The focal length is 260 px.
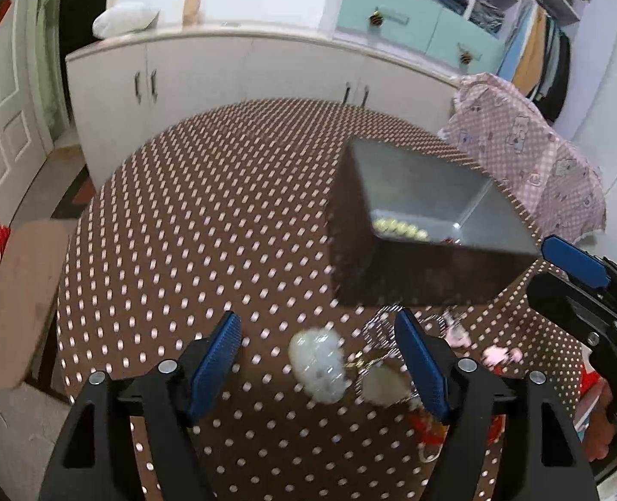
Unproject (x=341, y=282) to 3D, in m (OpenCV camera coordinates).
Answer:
(0.019, 0.019, 0.153)

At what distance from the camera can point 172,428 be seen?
1.90 inches

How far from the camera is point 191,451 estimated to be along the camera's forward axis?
44 mm

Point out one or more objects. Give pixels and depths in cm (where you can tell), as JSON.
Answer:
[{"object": "desk", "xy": [187, 237], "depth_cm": 16.9}, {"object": "pale translucent bracelet", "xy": [318, 364]}]

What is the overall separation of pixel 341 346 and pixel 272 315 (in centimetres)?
4.4

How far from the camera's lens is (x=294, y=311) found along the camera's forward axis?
15.3cm

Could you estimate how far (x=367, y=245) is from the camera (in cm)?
12.0

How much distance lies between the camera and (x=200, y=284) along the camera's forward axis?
0.151 metres

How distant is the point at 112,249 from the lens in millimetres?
149

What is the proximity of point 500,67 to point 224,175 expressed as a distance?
1233 mm

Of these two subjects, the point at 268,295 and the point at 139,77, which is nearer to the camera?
the point at 268,295

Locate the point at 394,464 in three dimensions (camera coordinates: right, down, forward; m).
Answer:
(0.045, 0.116, 0.102)

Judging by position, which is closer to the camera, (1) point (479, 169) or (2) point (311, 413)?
(2) point (311, 413)

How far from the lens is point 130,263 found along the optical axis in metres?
0.146

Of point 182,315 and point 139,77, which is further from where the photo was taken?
point 139,77

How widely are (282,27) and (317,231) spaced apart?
0.991 meters

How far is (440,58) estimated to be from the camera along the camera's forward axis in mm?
742

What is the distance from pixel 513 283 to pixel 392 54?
944 millimetres
